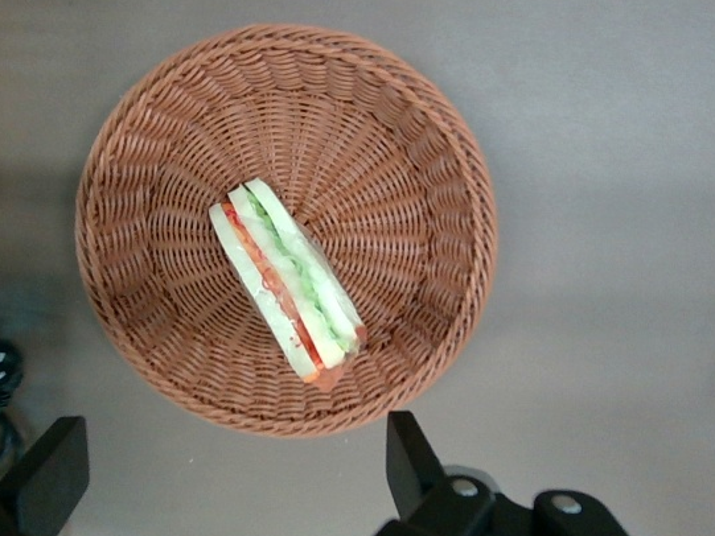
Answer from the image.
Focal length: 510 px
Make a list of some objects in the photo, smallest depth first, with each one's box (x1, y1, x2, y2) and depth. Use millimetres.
wrapped sandwich: [209, 180, 366, 392], 305 mm
brown wicker basket: [77, 25, 497, 437], 380 mm

